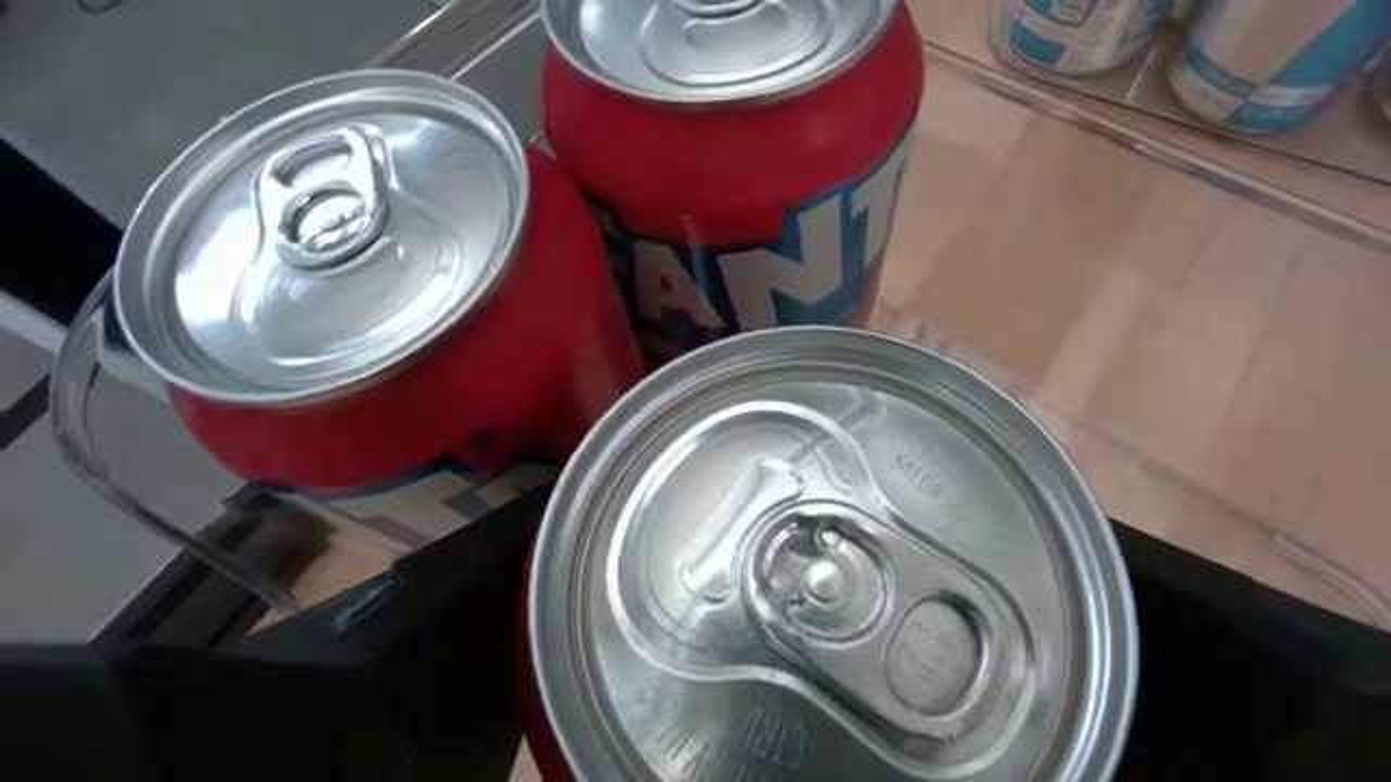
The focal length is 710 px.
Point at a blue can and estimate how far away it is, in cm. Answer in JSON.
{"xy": [1272, 53], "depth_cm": 21.0}
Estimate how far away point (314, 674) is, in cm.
5.2
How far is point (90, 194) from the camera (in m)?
1.462
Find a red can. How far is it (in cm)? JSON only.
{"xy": [370, 305], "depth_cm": 8.6}
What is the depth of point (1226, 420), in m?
0.197
